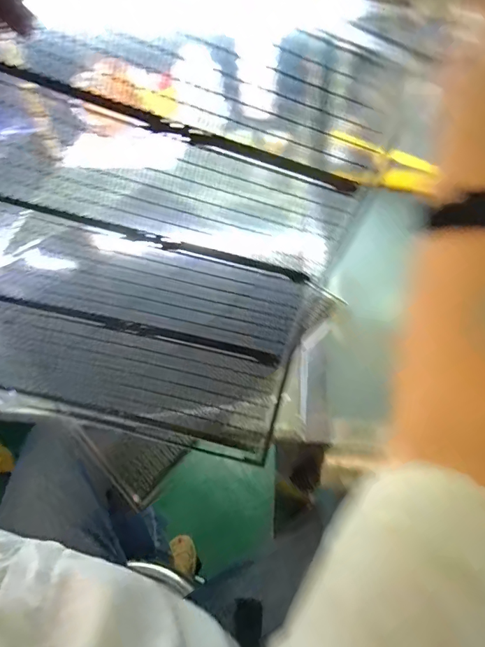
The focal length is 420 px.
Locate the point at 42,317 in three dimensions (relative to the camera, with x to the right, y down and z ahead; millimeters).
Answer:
(-199, -7, 432)

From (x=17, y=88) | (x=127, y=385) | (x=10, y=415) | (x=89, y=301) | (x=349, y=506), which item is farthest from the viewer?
(x=10, y=415)

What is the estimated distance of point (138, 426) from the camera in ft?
1.59

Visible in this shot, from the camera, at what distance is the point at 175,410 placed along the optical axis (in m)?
0.48

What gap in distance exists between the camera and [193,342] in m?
0.47

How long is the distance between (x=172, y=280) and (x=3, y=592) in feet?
0.87

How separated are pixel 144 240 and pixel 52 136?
112 millimetres

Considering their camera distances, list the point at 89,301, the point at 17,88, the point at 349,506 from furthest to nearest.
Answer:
the point at 89,301 → the point at 17,88 → the point at 349,506

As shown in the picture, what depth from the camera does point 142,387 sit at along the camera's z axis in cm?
47.6

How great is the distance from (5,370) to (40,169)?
21.9 cm

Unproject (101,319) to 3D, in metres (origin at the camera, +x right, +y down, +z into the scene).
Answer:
(-0.144, -0.006, 0.442)

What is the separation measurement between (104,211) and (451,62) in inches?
25.45

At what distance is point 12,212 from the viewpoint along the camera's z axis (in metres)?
0.37

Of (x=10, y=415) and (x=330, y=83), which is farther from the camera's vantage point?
(x=10, y=415)

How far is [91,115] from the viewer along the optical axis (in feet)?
1.06

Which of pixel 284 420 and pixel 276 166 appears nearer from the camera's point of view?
pixel 276 166

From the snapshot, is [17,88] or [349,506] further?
[17,88]

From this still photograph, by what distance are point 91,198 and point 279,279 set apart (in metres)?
0.20

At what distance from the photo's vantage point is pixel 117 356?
1.513 feet

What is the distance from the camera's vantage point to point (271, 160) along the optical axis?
351 mm

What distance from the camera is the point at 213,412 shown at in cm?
48.8

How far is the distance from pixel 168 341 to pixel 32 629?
26.7 cm

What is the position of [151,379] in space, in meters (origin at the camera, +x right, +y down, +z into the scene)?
(-0.099, 0.060, 0.475)
